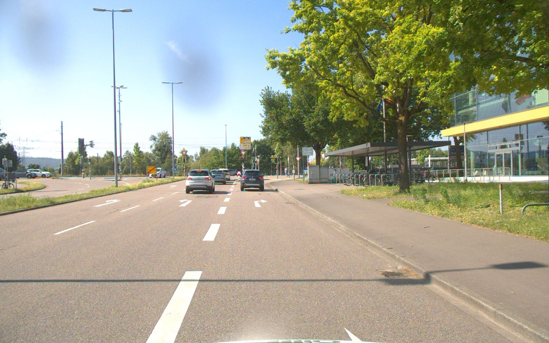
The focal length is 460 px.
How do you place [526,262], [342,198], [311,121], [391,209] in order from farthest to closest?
1. [311,121]
2. [342,198]
3. [391,209]
4. [526,262]

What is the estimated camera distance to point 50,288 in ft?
19.8

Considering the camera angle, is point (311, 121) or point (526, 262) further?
point (311, 121)

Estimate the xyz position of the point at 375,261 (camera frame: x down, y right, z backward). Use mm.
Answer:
(1537, 1693, -8060)

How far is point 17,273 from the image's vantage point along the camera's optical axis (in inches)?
271

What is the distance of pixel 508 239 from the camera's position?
8.93m

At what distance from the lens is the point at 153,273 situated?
22.9ft

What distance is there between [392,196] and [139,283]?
53.6 feet

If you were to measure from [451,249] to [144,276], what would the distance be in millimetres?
5267

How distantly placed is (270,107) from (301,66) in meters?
23.7

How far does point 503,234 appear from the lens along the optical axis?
9641mm

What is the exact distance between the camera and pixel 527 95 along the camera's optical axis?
12.6m

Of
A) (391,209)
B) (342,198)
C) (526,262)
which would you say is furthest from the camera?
(342,198)

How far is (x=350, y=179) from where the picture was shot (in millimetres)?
35057

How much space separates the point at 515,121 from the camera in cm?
3918

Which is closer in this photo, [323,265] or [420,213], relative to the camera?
[323,265]

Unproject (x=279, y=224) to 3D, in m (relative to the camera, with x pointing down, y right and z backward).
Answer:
(1.54, 0.02, -13.46)

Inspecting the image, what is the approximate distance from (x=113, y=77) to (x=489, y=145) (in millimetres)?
34798

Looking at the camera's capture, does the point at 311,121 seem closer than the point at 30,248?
No

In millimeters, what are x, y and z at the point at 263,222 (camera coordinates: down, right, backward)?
(1543, -463, -13910)

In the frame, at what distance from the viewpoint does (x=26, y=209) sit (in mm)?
17100

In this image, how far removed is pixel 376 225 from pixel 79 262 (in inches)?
282

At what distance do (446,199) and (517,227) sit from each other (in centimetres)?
628
